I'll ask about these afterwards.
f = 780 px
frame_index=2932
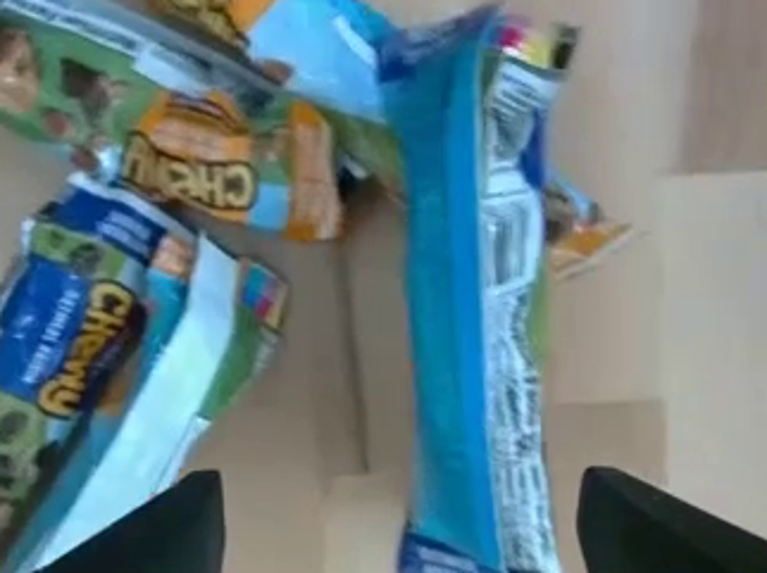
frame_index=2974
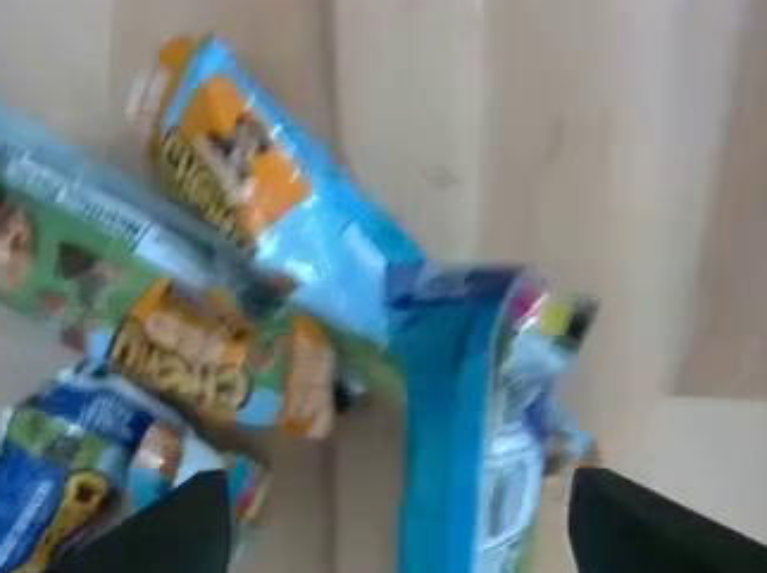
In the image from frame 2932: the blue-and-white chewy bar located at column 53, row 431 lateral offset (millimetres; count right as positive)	-76
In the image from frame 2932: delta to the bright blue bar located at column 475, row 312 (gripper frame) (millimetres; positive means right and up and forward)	14, 16, 45
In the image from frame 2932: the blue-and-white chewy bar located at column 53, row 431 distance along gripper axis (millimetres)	63
